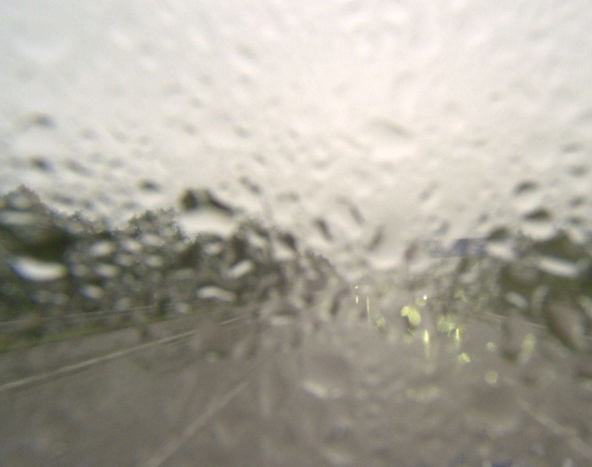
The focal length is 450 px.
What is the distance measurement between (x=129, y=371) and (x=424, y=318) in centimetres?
1706

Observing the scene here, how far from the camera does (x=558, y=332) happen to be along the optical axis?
461 inches

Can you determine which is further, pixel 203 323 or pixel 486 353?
pixel 203 323

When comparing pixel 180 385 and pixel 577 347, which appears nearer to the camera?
pixel 180 385

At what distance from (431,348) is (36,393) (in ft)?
25.7

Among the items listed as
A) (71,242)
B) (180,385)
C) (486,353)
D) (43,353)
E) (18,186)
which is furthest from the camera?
(18,186)

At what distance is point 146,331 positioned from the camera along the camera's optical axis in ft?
58.1

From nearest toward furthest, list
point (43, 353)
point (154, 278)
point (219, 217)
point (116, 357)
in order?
point (116, 357) → point (43, 353) → point (154, 278) → point (219, 217)

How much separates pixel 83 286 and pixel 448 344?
161 feet

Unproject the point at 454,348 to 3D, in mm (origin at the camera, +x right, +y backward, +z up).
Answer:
(3757, -9932, -2729)

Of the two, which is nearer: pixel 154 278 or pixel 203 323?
pixel 203 323

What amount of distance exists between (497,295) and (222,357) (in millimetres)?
15933

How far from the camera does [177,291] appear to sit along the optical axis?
3390cm

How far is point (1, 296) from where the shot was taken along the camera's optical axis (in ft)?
151

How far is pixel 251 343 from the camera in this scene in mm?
12923

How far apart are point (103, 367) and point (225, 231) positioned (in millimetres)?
45827

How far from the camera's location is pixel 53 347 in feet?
45.8

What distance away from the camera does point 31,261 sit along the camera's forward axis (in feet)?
164

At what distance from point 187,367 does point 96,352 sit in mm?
4282

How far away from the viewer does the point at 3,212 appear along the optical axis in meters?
49.3

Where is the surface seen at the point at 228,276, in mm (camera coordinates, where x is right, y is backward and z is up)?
(-5755, -41419, -4068)

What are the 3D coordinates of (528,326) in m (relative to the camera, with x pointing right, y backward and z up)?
(7.75, -13.73, -3.09)

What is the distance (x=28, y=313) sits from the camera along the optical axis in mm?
48165
